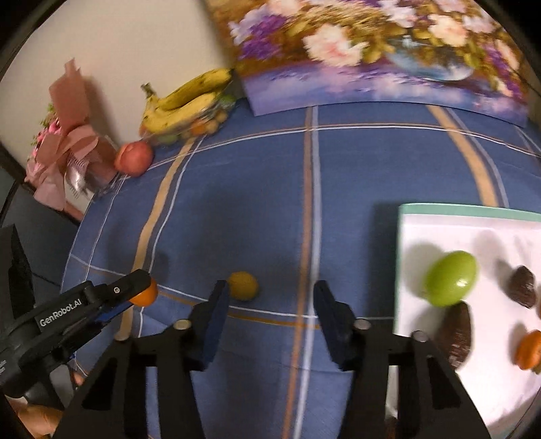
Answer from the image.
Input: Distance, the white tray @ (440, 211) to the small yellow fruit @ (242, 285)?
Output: Around 17.9 centimetres
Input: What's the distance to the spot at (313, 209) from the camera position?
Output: Around 19.4 centimetres
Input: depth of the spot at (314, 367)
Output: Around 13.3 centimetres
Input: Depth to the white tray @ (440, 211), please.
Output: Around 12.9 centimetres
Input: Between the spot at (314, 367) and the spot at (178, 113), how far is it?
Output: Around 40.4 centimetres
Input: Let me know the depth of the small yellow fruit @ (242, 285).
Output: Around 16.6 centimetres
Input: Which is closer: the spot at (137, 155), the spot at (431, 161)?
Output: The spot at (431, 161)
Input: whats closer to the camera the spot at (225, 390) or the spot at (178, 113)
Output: The spot at (225, 390)
